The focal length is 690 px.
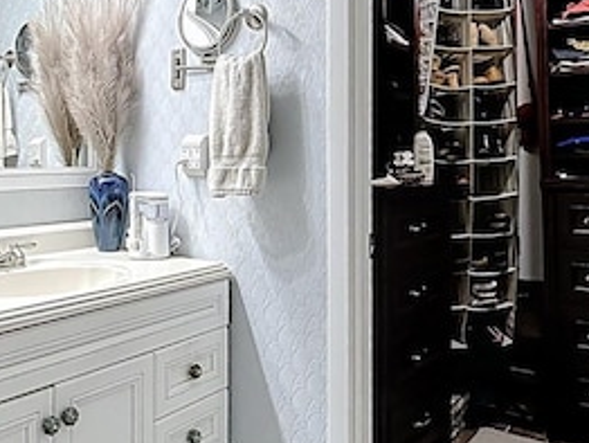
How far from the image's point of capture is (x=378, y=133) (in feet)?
8.32

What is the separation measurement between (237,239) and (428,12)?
1684 millimetres

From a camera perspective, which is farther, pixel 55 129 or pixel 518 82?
pixel 518 82

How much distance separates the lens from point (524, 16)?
11.5 ft

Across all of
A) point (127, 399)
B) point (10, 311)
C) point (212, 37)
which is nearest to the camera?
point (10, 311)

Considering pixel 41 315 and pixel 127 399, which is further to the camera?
pixel 127 399

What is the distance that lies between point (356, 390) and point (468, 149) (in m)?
1.82

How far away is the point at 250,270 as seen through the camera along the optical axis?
6.71 feet

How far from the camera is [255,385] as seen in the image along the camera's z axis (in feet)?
6.73

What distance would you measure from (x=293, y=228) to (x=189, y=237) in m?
0.39

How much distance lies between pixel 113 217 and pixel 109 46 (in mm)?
548

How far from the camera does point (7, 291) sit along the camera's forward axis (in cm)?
182

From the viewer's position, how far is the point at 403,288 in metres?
2.47

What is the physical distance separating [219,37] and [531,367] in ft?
7.39

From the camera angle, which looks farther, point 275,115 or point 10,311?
point 275,115

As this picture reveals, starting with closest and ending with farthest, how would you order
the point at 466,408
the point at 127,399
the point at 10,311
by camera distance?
1. the point at 10,311
2. the point at 127,399
3. the point at 466,408

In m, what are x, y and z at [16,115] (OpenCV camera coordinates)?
(-0.87, -0.33, 2.03)

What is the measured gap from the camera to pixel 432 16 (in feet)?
10.5

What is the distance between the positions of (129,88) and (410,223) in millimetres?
1082

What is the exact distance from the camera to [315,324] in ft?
6.34

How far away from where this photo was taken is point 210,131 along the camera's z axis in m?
1.97

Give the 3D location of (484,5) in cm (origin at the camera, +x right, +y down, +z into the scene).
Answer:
(87, -102, 344)

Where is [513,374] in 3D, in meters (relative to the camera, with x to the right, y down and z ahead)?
(0.99, 0.71, 3.42)
